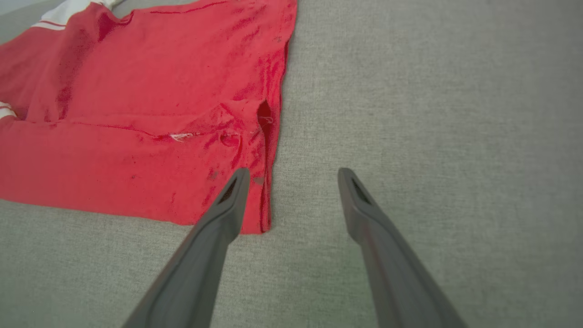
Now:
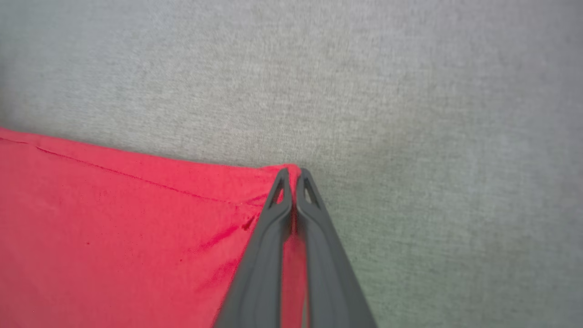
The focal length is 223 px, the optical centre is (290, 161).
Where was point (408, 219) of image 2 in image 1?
[354, 43]
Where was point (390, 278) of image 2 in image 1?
[347, 71]
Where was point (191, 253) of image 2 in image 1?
[220, 80]
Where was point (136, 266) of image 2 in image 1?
[181, 94]
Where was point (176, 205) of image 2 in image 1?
[210, 59]
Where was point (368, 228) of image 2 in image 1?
[331, 50]
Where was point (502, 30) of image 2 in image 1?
out of view
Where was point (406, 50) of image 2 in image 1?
out of view
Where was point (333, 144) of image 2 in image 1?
[307, 19]
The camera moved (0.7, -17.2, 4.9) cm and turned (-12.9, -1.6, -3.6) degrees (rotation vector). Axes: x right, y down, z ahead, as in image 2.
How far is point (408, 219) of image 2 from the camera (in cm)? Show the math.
Match in image 1: (354, 43)
Lens distortion: small
Without the rotation = (354, 43) rotated by (12.9, 1.6, 3.6) degrees = (382, -27)
Shift in y = -27 − 219 = -246 px
Pixels from centre = -27 − 161 = -188 px
Depth = (focal length × move down − pixels from centre × move ahead) ÷ shift = (223 × (-17.2) − (-188) × 4.9) ÷ (-246) = (-3835.6 − (-921.2)) ÷ (-246) = -2914.4 ÷ (-246) = 11.8 cm
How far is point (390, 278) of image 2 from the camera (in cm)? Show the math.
Match in image 1: (347, 71)
Lens distortion: small
Without the rotation = (347, 71) rotated by (12.9, 1.6, 3.6) degrees = (370, 9)
Shift in y = 9 − 278 = -269 px
Pixels from centre = 9 − 161 = -152 px
Depth = (focal length × move down − pixels from centre × move ahead) ÷ shift = (223 × (-17.2) − (-152) × 4.9) ÷ (-269) = (-3835.6 − (-744.8)) ÷ (-269) = -3090.8 ÷ (-269) = 11.5 cm
